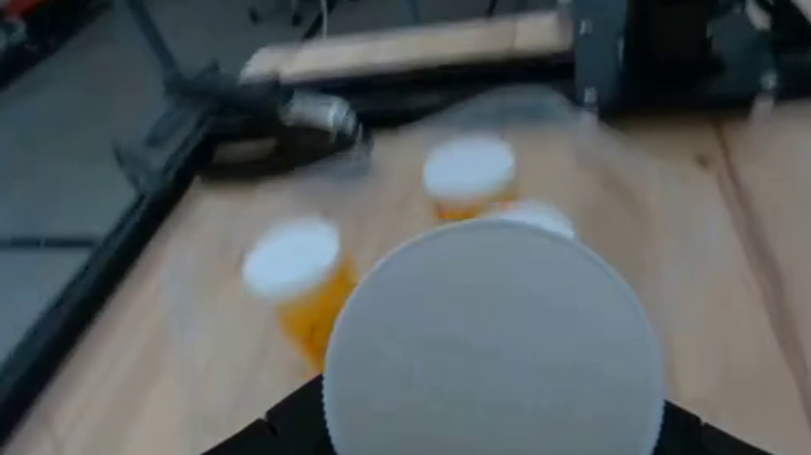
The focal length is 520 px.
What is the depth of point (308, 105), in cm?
35.8
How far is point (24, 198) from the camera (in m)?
2.277
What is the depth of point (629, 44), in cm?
36.2
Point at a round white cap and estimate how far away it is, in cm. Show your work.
Pixel: (494, 386)
Edges: (336, 329), (653, 451)
Apparent size = √((653 − 336)² + (451 − 329)²) = 340 px
Actual size ≈ 4.3 cm
Distance = focal length × actual size ÷ apparent size = 520 × 4.3 ÷ 340 = 6.6 cm
